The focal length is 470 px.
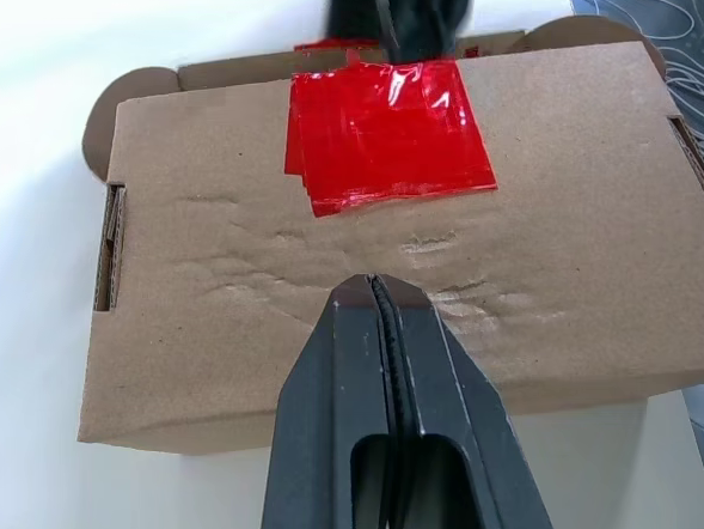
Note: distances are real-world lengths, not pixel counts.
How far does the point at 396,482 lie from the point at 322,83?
0.356 feet

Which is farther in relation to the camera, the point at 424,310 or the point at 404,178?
the point at 404,178

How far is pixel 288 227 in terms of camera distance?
11.7cm

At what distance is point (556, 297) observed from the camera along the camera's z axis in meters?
0.106

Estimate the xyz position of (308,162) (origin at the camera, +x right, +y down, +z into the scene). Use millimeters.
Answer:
(-11, -27, 124)

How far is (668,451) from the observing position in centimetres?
14.0

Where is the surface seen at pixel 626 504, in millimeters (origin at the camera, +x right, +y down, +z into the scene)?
(80, 70, 138)

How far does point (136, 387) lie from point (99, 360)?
0.012 metres

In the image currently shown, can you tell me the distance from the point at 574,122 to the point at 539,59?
0.025 m

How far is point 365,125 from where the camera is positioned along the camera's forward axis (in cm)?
12.6

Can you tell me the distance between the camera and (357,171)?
0.398 feet

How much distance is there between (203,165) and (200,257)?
0.092 ft

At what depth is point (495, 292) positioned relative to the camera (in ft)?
0.351

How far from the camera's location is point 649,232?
113 millimetres

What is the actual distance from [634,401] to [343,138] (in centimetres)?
11.3

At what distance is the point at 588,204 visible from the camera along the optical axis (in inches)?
4.60

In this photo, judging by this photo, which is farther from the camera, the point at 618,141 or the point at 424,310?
the point at 618,141

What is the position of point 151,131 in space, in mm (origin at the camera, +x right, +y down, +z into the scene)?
(-58, -39, 134)

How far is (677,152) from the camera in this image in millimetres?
122

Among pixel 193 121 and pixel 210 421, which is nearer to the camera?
pixel 210 421

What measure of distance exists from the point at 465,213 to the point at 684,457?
101mm
